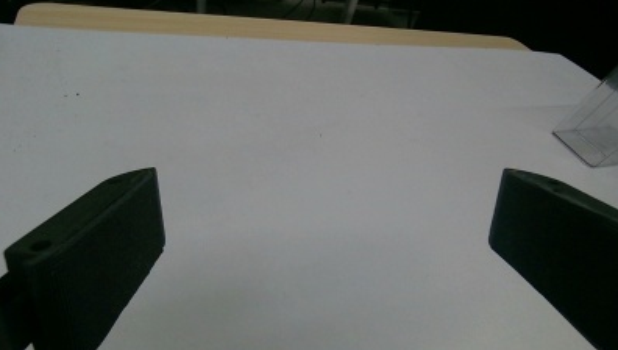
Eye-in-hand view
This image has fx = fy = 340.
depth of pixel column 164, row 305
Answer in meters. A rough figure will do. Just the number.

0.18

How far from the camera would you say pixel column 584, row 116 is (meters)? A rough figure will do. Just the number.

0.38

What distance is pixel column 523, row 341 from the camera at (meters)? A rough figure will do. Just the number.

0.21

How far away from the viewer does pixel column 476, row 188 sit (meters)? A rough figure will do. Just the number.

0.30

